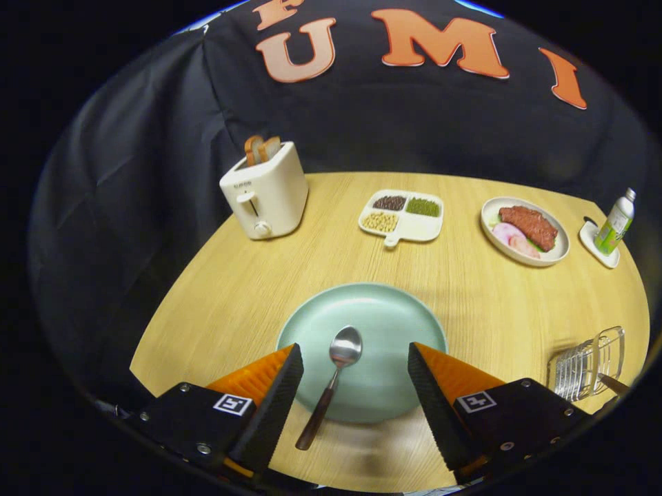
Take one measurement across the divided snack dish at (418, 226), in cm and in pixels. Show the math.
Real size ~ 17.8 cm
Opposite edges: (358, 218), (443, 218)
Size in the image = 443 - 358 = 85 px
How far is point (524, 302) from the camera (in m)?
0.276
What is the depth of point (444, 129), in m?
0.509
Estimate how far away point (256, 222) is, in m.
0.427
